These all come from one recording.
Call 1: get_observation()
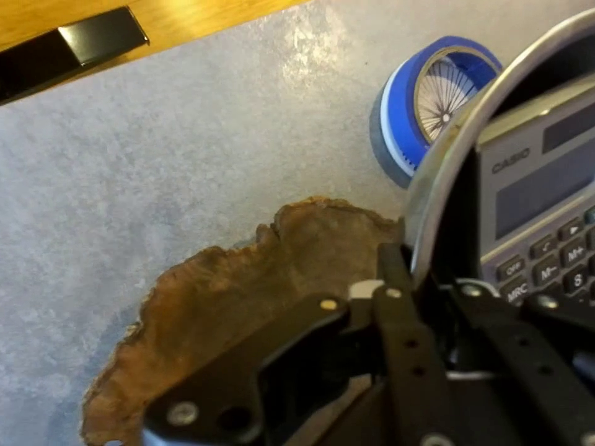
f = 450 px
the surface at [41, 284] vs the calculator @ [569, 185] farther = The surface at [41, 284].
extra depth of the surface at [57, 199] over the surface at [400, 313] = 6 inches.
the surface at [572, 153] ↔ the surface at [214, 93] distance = 8 inches.
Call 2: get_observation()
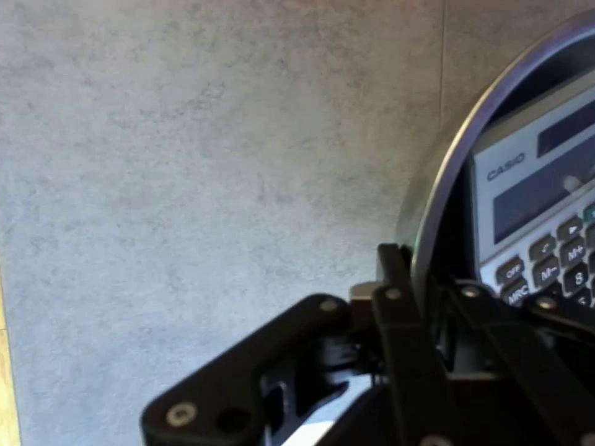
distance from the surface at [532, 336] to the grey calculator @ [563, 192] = 3 inches.
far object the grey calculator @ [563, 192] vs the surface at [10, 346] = The surface at [10, 346].
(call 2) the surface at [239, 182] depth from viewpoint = 9 inches.
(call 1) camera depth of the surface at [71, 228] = 10 inches.
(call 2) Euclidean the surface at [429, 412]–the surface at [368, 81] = 8 inches.
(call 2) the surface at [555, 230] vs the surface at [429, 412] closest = The surface at [429, 412].
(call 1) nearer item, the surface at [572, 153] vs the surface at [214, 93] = The surface at [572, 153].
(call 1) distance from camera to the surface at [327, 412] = 5 inches.
